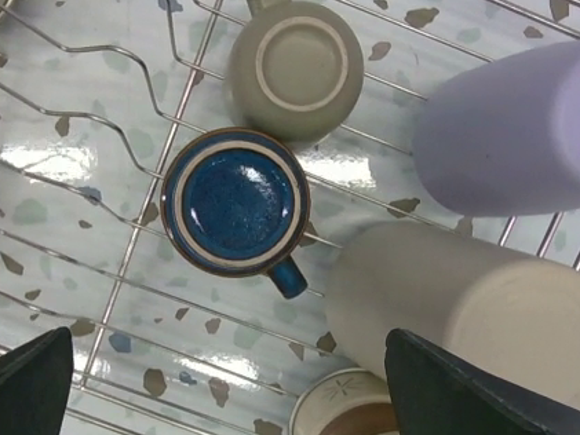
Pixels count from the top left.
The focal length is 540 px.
Seen from the camera, does reaching the loaded cups from its left put the hand between the blue mug and the loaded cups?
A. no B. yes

B. yes

Reading the photo as a north-up map, which of the loaded cups or the blue mug would you reach first when walking in from its northern edge?
A. the blue mug B. the loaded cups

B. the loaded cups

Once the photo is flipped left to right, which side of the frame holds the rack at (126, 70), left or right?
A. right B. left

A. right

If someone looked at this image through the back of the sheet, on which side of the blue mug would they see the loaded cups, right or left?
A. right B. left

B. left

